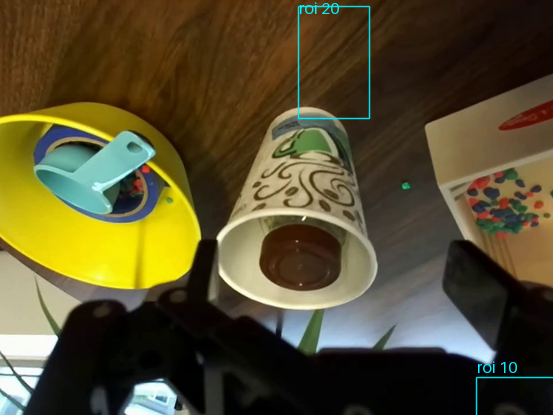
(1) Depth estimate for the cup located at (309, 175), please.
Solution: 22.7 centimetres.
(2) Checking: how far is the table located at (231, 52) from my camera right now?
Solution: 26.7 centimetres.
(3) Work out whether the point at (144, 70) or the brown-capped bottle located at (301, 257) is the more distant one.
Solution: The point at (144, 70).
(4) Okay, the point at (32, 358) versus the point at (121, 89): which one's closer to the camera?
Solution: The point at (121, 89).
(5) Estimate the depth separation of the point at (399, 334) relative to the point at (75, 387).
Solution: 40.8 centimetres.
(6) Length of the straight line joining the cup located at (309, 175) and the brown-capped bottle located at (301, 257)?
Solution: 4.4 centimetres.
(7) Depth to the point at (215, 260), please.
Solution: 14.0 centimetres.
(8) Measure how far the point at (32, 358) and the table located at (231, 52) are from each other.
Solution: 127.8 centimetres.
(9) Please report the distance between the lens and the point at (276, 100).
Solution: 28.8 centimetres.
